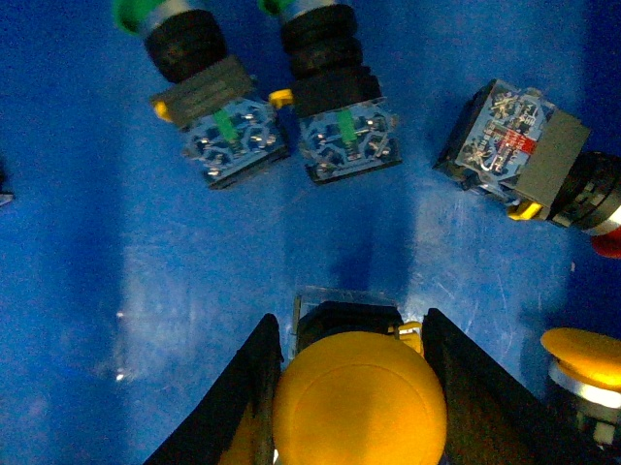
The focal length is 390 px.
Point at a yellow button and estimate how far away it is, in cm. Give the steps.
Position in the image: (359, 412)
Edges: (276, 398), (442, 398)
Size in the image = 442 - 276 = 166 px
Actual size: about 3.5 cm
Distance = focal length * actual size / size in the image = 390 * 3.5 / 166 = 8.2 cm
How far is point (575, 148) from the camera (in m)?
0.137
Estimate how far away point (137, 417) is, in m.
0.172
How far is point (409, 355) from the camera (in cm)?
8.4
